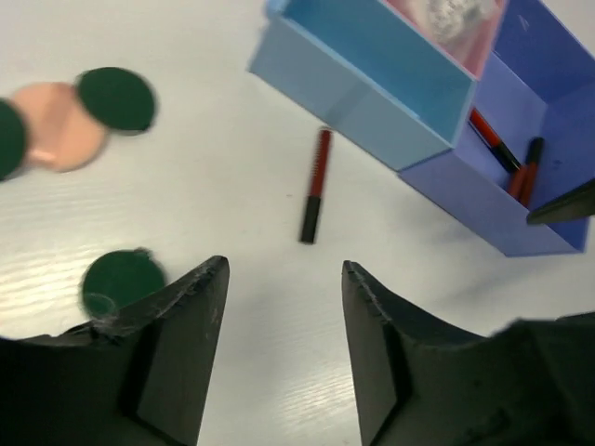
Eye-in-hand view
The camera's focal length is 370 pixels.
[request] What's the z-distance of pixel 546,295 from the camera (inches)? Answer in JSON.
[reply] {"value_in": 16.1}
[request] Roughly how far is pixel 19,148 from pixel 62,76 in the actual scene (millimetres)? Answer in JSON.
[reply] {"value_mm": 62}
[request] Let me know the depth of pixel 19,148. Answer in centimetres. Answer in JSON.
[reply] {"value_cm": 22.2}
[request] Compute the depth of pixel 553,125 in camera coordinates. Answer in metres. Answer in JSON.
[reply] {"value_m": 0.429}
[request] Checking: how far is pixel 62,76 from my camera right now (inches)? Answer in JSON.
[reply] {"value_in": 9.8}
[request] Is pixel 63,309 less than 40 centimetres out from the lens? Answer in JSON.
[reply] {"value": true}
